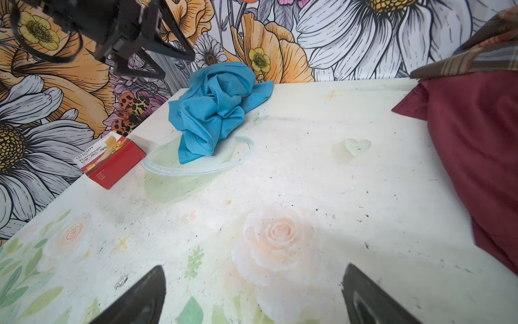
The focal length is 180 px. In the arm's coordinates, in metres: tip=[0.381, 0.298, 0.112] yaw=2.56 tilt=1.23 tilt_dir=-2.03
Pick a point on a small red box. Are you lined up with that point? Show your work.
Small red box: pixel (110, 158)
Going straight down, the gripper lands at: (287, 307)
Error right in the image ≈ -0.325 m
Error up in the image ≈ 0.247 m
Image right, in the arm's axes = (cos(yaw), sin(yaw)) = (cos(2.56), sin(2.56)) = (-0.836, 0.549)
Image up, in the arm's axes = (-sin(yaw), cos(yaw)) = (-0.549, -0.836)
Move = error right × image right + error up × image up = -0.325 × (-0.836, 0.549) + 0.247 × (-0.549, -0.836) = (0.136, -0.385) m
New position = tip + move = (0.381, 0.298) + (0.136, -0.385) = (0.517, -0.087) m
Distance to move = √(0.136² + (-0.385)²) = 0.408 m
Lined up (within 0.02 m)? 0.408 ≥ 0.02, so no
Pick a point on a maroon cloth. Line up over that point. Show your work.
Maroon cloth: pixel (468, 105)
Going straight down, the gripper lands at: (287, 307)
Error right in the image ≈ 0.219 m
Error up in the image ≈ 0.150 m
Image right, in the arm's axes = (cos(yaw), sin(yaw)) = (cos(2.56), sin(2.56)) = (-0.836, 0.549)
Image up, in the arm's axes = (-sin(yaw), cos(yaw)) = (-0.549, -0.836)
Move = error right × image right + error up × image up = 0.219 × (-0.836, 0.549) + 0.150 × (-0.549, -0.836) = (-0.265, -0.005) m
New position = tip + move = (0.381, 0.298) + (-0.265, -0.005) = (0.116, 0.293) m
Distance to move = √((-0.265)² + (-0.005)²) = 0.265 m
Lined up before moving (within 0.02 m)? 0.265 ≥ 0.02, so no
